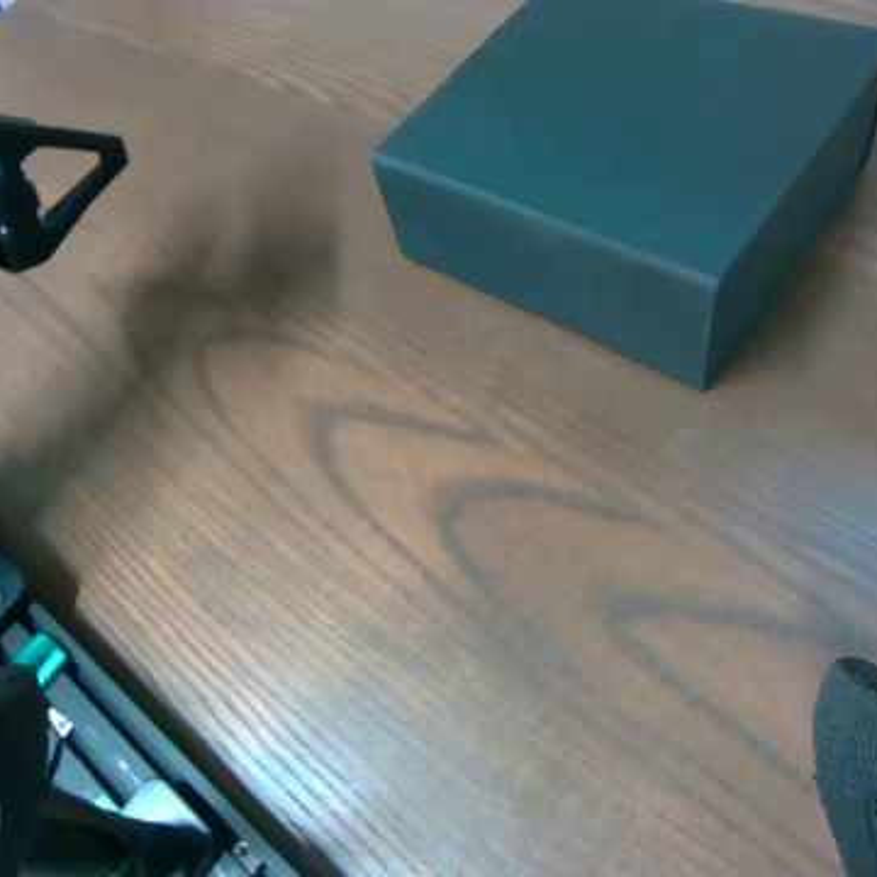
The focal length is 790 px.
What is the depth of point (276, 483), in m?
0.432
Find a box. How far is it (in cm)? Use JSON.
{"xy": [617, 171], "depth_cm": 37.5}
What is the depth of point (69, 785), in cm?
35.9
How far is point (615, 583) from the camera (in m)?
0.356
